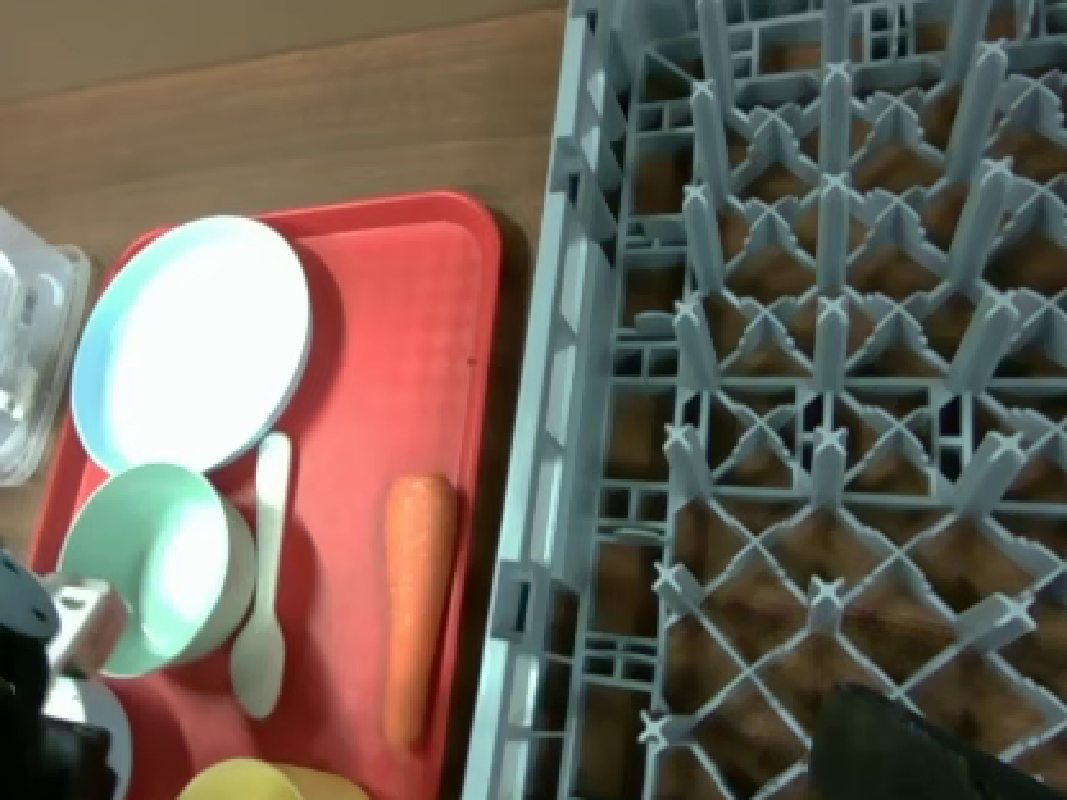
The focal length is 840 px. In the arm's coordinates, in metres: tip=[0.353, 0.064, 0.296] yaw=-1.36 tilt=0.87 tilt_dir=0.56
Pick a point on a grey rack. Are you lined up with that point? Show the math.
Grey rack: at (878, 465)
Where the gripper would land, going straight down: (659, 734)
Offset right in the picture: about 0.092 m
Offset up in the picture: about 0.108 m
Picture right, in the arm's axes = (cos(yaw), sin(yaw)) = (cos(-1.36), sin(-1.36)) = (0.209, -0.978)
Picture up, in the arm's axes = (-sin(yaw), cos(yaw)) = (0.978, 0.209)
Move = offset right * picture right + offset up * picture up = 0.092 * (0.209, -0.978) + 0.108 * (0.978, 0.209) = (0.125, -0.067) m
New position = tip + move = (0.353, 0.064) + (0.125, -0.067) = (0.478, -0.003) m
Length of the move = sqrt(0.125^2 + (-0.067)^2) = 0.142 m
Lined up (within 0.02 m)? 0.142 >= 0.02, so no
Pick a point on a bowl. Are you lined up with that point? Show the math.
Bowl: at (160, 542)
Where the gripper would land, going straight down: (659, 734)
Offset right in the picture: about -0.293 m
Offset up in the picture: about 0.107 m
Picture right, in the arm's axes = (cos(yaw), sin(yaw)) = (cos(-1.36), sin(-1.36)) = (0.209, -0.978)
Picture up, in the arm's axes = (-sin(yaw), cos(yaw)) = (0.978, 0.209)
Move = offset right * picture right + offset up * picture up = -0.293 * (0.209, -0.978) + 0.107 * (0.978, 0.209) = (0.043, 0.309) m
New position = tip + move = (0.353, 0.064) + (0.043, 0.309) = (0.396, 0.373) m
Length of the move = sqrt(0.043^2 + 0.309^2) = 0.312 m
Lined up (within 0.02 m)? 0.312 >= 0.02, so no
